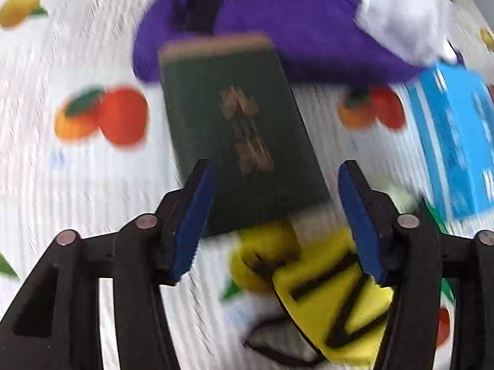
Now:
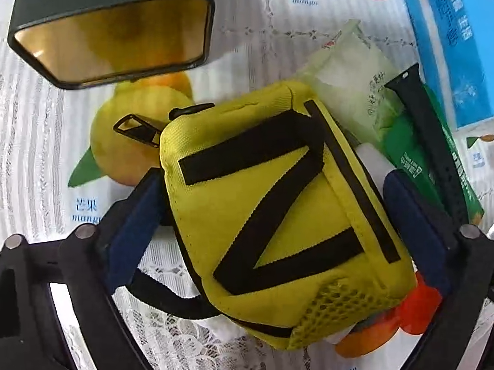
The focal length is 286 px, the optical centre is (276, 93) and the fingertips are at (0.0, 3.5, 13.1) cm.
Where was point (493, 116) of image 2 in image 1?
[476, 213]
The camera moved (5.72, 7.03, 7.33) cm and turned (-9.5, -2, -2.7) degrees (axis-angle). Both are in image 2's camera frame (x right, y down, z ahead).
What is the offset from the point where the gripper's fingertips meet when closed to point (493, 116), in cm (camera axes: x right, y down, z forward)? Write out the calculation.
In image 1: (476, 213)
Lens distortion: too large to triangulate
Depth ≈ 12.1 cm
Right of the camera ≈ 11.6 cm
Down from the camera ≈ 1.2 cm
Offset = (right, down, depth) - fingertips = (11.6, 1.2, 12.1) - (0.0, 3.5, 13.1) = (11.6, -2.3, -1.0) cm
Would closing now pinch that exact spot? no
